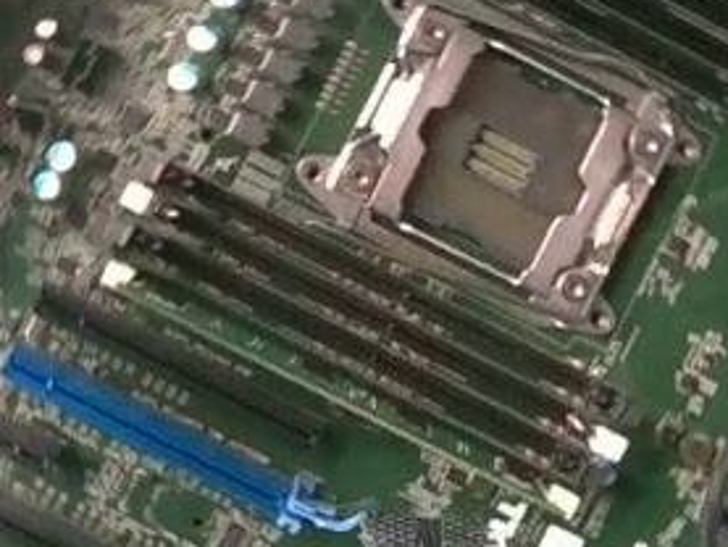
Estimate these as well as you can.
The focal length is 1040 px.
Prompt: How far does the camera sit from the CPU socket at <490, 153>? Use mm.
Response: Approx. 304 mm

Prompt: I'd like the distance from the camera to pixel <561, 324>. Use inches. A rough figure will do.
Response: Approx. 12 in

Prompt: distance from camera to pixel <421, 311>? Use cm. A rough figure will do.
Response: Approx. 31 cm

